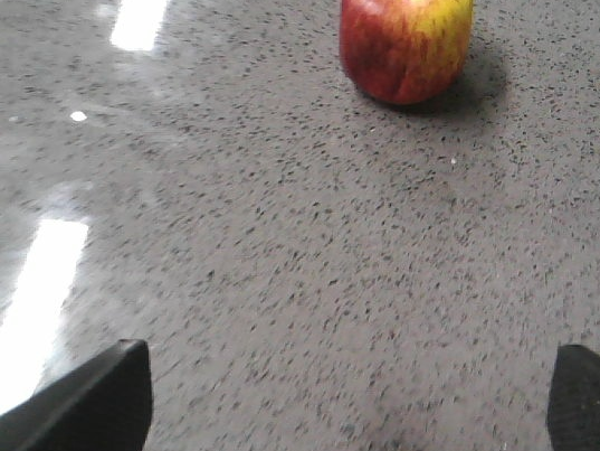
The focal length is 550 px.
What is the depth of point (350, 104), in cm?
30.3
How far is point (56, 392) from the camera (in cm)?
9.1
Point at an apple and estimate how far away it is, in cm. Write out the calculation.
Location: (406, 44)
Endpoints: (339, 49), (467, 49)
Apparent span = 467 − 339 = 128 px
Physical span ≈ 6.4 cm
Distance from the camera = focal length × physical span ÷ apparent span = 550 × 6.4 ÷ 128 = 27.5 cm
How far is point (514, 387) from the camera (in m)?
0.250
